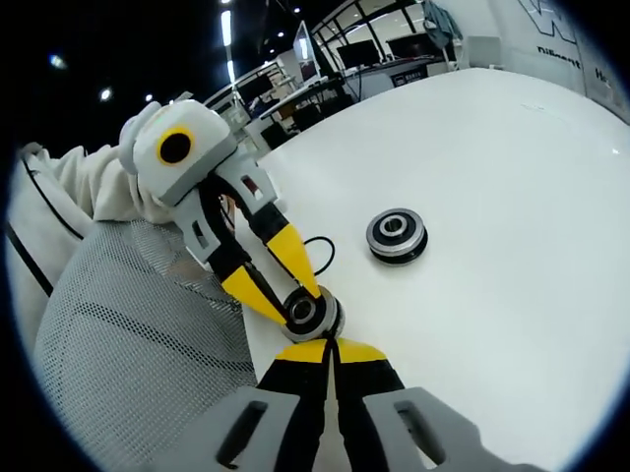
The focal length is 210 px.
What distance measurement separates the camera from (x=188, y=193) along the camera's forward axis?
0.460 feet

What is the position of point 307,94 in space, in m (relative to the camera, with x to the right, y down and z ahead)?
(-0.060, -0.514, 0.599)

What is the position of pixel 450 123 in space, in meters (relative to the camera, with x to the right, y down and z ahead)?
(0.193, -0.182, 0.240)

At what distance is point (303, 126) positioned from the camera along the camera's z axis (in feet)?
9.856

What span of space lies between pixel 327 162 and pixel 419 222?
0.216m

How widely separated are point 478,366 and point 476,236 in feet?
0.293

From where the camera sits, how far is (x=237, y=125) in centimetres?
402.3

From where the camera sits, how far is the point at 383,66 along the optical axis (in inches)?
57.82

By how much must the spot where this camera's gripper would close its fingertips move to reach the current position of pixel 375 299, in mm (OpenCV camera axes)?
(29, -24, 5)

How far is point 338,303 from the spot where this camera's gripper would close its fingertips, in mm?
23

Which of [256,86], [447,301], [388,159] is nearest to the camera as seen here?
[447,301]

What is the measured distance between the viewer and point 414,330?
4.12 inches

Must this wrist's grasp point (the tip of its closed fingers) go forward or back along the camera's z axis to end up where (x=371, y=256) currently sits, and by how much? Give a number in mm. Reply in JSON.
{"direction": "forward", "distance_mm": 31}

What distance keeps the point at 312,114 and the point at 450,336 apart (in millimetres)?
3402

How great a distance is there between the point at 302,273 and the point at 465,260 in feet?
0.353

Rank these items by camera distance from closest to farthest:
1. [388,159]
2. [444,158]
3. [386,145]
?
[444,158]
[388,159]
[386,145]

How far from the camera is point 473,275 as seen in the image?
10.6 cm

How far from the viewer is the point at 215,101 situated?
3.693m

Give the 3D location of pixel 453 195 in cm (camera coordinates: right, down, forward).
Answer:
(11.2, -4.1, 15.5)

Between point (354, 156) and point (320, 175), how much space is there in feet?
0.187

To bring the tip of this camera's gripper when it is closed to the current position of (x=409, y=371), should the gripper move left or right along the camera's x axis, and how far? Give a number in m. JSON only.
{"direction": "right", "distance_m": 0.041}

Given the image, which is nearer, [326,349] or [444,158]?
[326,349]

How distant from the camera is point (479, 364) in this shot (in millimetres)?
72

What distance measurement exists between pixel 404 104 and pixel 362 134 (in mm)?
170

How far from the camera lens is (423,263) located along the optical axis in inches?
5.14

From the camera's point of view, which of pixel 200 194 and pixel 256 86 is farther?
pixel 256 86

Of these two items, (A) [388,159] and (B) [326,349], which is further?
(A) [388,159]
